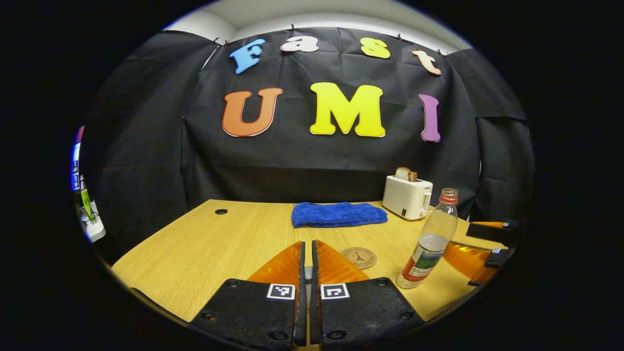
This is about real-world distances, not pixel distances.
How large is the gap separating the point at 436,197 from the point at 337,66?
93.0cm

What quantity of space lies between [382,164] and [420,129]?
0.304 metres

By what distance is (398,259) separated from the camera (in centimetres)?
27.6

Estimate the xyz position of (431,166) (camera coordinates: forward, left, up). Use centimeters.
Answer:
(61.4, -61.4, 6.6)

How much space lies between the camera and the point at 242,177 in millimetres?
665

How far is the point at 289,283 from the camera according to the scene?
0.249 feet

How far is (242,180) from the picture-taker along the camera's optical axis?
26.31 inches

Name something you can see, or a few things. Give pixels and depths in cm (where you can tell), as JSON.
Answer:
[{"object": "lit screen", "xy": [75, 166]}, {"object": "light wood-grain table", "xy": [204, 243], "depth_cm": 30.1}]

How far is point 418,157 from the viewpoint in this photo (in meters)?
0.631

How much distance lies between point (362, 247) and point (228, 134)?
2.418ft

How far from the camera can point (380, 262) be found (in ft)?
0.909

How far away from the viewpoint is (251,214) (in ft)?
1.758

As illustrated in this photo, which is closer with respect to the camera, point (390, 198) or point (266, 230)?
point (266, 230)

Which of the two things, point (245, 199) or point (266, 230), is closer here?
point (266, 230)

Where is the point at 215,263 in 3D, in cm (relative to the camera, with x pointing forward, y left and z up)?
(23.8, 20.3, -20.8)

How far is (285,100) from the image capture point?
64.7cm

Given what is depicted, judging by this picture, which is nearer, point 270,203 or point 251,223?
point 251,223

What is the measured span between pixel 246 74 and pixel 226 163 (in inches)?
22.87
